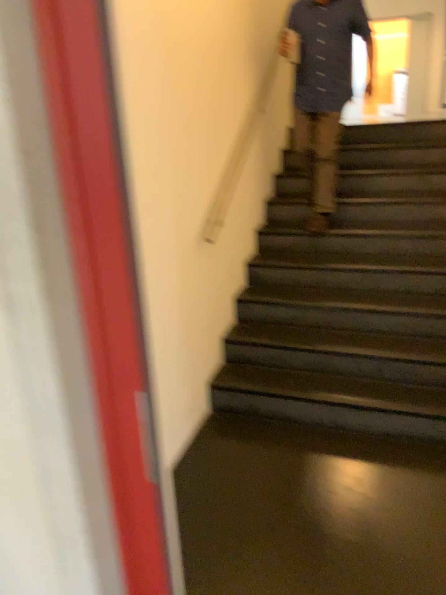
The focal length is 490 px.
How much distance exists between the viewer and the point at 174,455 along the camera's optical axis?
2221 mm

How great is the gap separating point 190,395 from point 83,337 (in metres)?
1.72

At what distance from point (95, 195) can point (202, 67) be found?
1.83 metres

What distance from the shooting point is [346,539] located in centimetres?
193

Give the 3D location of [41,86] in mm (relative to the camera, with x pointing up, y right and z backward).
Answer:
(298, -263, -716)

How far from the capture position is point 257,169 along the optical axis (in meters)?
3.44

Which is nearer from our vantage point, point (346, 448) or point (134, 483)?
point (134, 483)

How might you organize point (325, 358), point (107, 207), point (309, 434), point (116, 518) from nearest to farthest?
point (107, 207), point (116, 518), point (309, 434), point (325, 358)

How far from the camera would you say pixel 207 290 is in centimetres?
269

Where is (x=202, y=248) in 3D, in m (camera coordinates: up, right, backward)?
(0.22, -0.10, -2.58)

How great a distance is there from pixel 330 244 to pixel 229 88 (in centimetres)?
126

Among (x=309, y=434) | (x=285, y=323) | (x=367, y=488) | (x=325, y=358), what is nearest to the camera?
(x=367, y=488)

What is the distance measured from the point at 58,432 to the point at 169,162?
1.51m

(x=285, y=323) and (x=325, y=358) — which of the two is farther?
(x=285, y=323)

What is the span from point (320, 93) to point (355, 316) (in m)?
1.47

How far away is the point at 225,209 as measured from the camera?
2.86 meters

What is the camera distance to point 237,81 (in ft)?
9.52

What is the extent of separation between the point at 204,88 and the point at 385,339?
5.57ft

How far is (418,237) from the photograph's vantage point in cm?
328

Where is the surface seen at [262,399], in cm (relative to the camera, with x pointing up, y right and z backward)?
(-60, 22, -272)

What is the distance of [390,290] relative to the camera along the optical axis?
3061 millimetres

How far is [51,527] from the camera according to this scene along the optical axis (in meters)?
0.96
